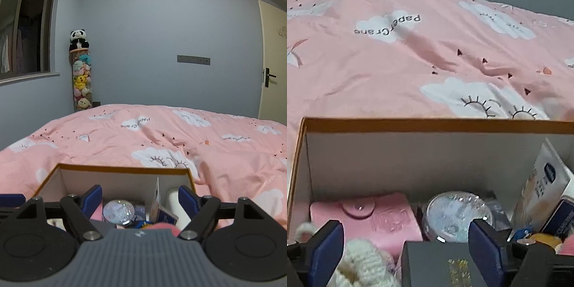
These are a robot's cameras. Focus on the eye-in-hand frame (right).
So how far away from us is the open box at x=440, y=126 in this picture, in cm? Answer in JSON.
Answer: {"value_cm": 33.9}
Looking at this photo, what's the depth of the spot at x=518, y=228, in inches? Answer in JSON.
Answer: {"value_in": 14.2}
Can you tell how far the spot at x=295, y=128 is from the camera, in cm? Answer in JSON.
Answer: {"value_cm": 41.7}
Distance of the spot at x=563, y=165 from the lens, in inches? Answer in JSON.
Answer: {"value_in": 12.0}
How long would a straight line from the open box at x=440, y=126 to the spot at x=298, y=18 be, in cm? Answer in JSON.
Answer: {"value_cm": 65.9}
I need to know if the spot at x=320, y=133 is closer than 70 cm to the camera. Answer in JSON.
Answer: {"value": true}
